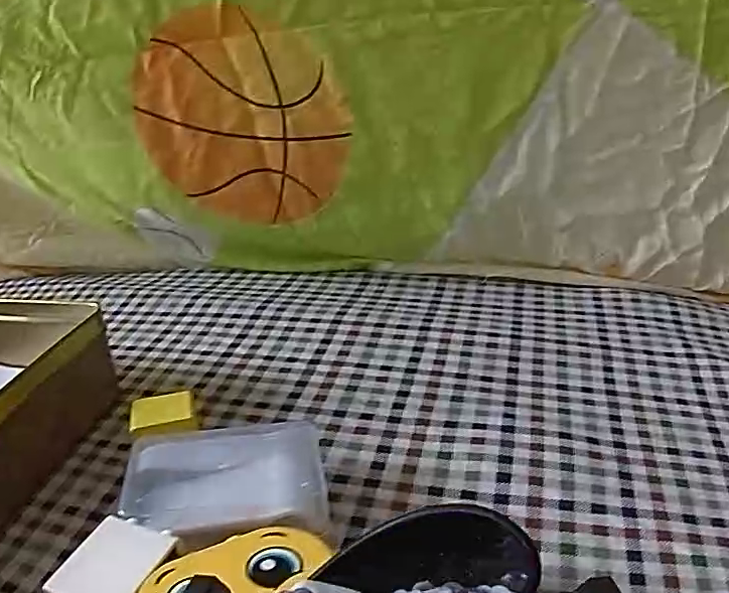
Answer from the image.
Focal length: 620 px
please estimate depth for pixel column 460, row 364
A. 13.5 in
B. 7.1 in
A
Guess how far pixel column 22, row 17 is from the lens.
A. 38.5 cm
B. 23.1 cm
A
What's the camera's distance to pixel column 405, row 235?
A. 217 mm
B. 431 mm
B
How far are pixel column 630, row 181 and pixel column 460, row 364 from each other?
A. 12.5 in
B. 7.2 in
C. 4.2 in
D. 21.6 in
B
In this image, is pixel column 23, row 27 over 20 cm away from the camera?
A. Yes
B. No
A
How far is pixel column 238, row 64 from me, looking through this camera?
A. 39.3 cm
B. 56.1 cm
A
